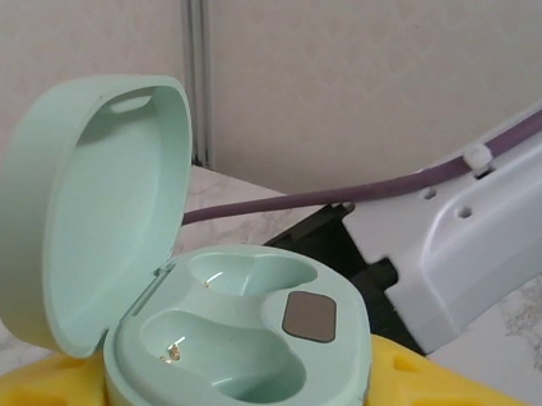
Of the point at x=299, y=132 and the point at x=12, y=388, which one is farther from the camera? The point at x=299, y=132.
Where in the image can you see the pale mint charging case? x=236, y=358
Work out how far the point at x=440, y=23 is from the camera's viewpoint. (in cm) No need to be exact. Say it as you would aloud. Sixty-eight centimetres.
